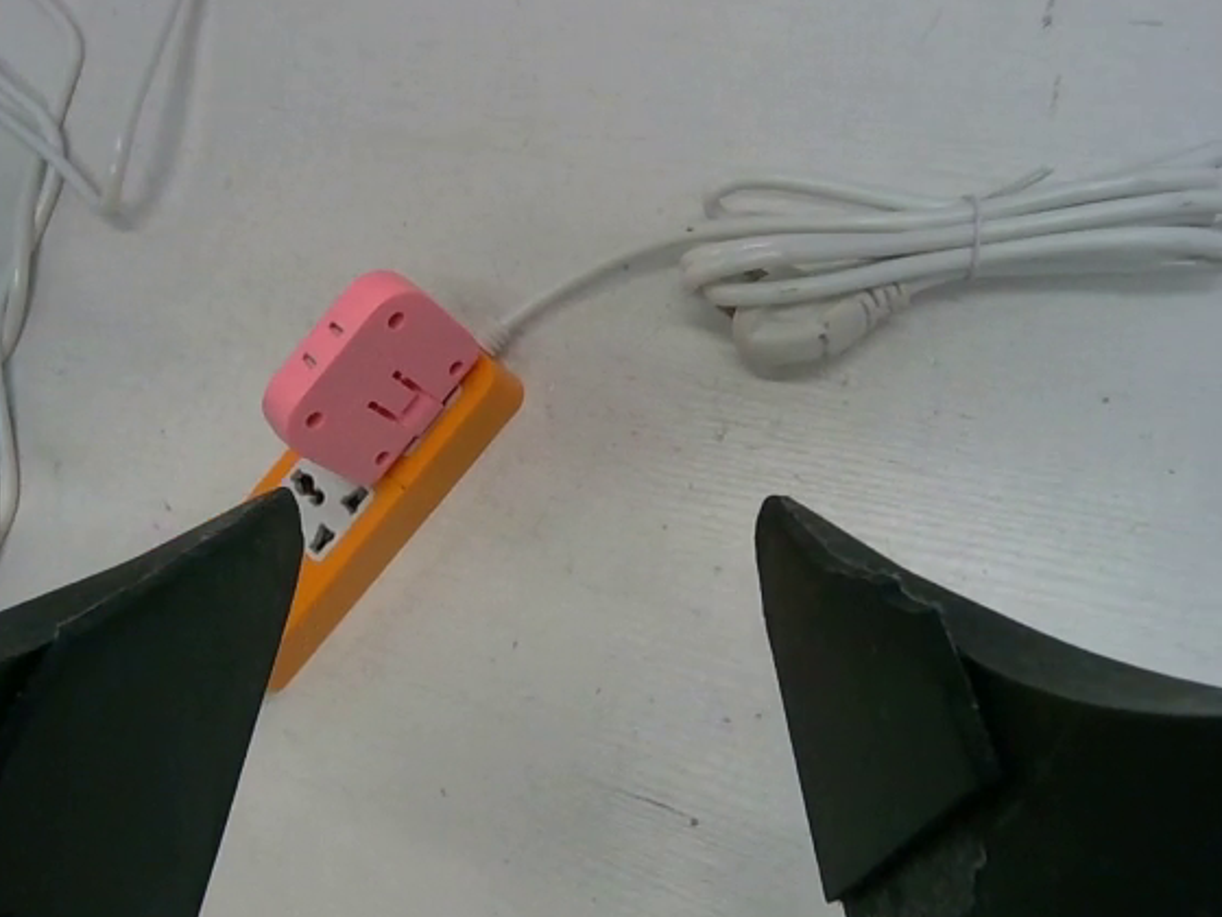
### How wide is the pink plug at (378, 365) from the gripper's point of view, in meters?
around 0.063 m

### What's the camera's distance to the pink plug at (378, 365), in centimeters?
around 27.3 cm

